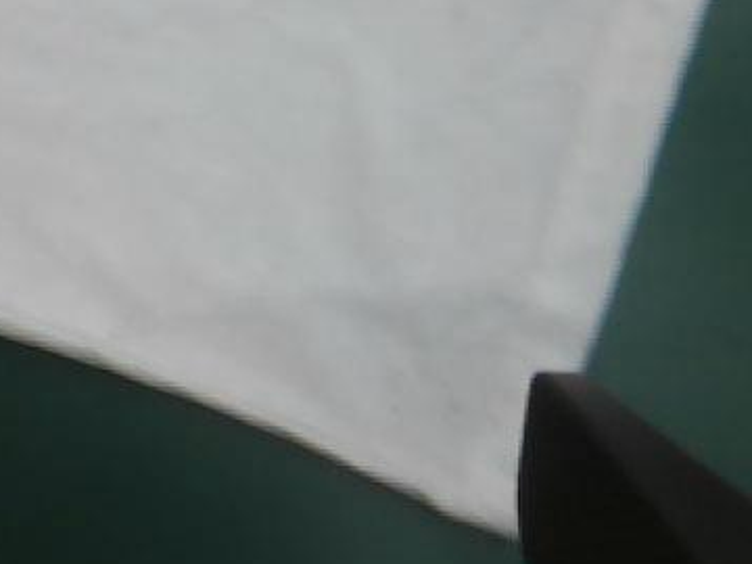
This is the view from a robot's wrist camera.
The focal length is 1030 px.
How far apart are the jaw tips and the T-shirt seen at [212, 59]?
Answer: My estimate: 18cm.
